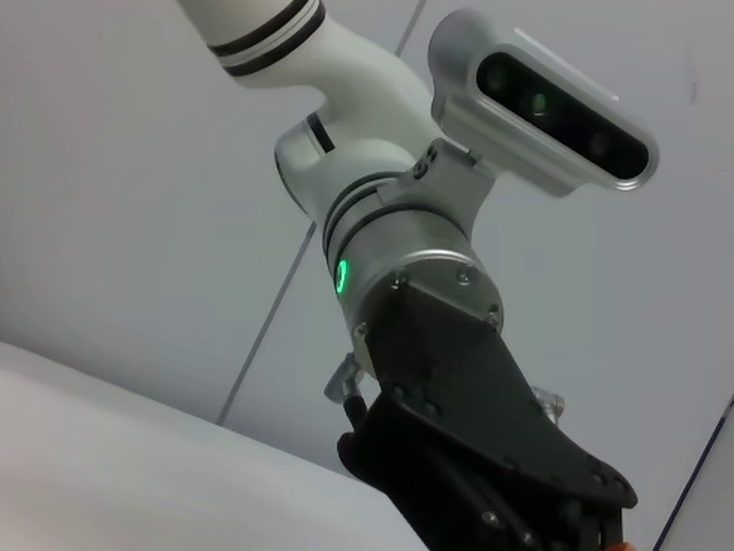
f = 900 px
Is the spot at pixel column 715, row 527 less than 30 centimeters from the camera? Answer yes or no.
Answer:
No.
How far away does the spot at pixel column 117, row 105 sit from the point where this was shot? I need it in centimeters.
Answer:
Around 70.0 centimeters.
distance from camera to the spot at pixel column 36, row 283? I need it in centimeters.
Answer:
Around 72.0 centimeters.
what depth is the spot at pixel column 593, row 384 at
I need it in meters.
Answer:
Around 0.813 meters.
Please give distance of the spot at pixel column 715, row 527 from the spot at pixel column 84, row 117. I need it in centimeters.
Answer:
Around 63.1 centimeters.
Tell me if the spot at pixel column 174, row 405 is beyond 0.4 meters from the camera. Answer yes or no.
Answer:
Yes.
